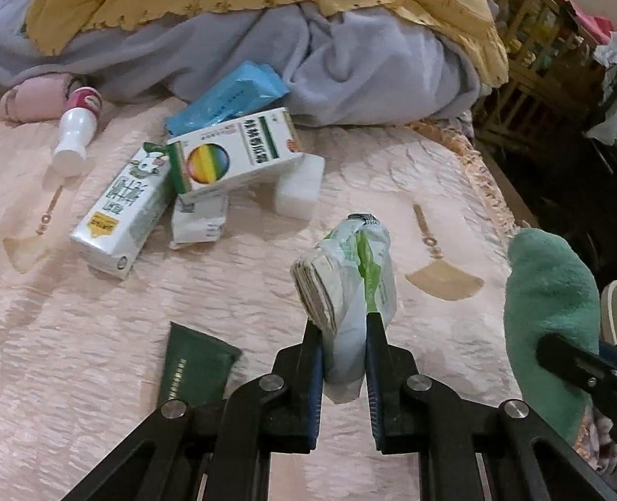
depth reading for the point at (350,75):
261 millimeters
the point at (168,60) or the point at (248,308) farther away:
the point at (168,60)
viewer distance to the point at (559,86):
802 millimeters
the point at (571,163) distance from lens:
949 millimeters
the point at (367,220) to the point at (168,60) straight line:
297 millimeters
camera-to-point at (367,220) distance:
143 millimeters
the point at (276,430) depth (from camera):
69 millimeters
